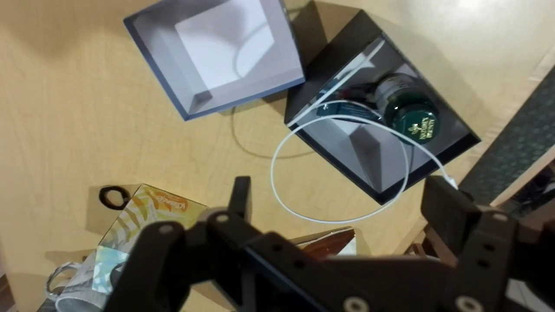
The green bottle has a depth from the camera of 30.8 centimeters.
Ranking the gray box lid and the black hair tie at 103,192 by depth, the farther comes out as the black hair tie.
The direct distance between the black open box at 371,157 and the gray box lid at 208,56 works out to 25.0 centimeters.
